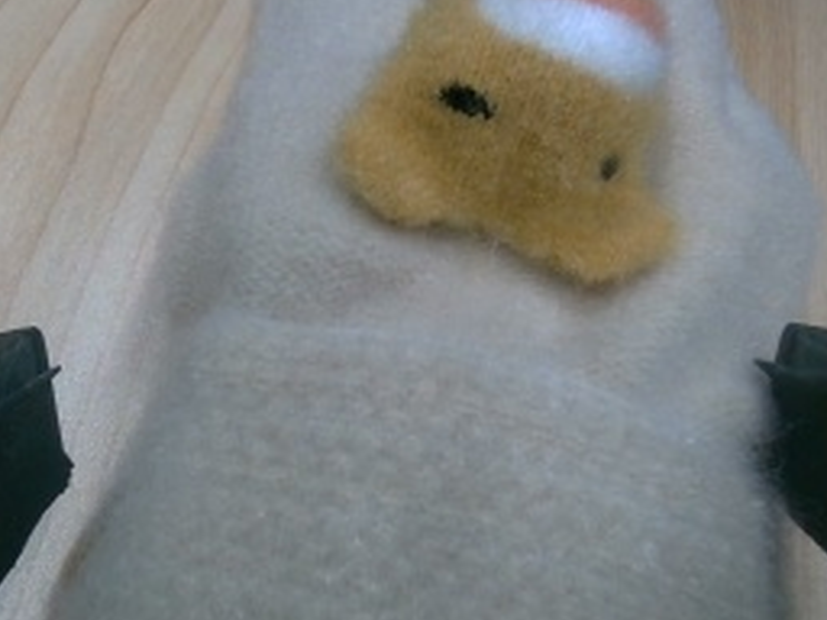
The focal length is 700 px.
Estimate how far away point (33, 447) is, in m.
0.079
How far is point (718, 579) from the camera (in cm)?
6.8
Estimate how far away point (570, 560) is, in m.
0.063
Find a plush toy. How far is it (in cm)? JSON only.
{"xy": [502, 124], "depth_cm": 7.3}
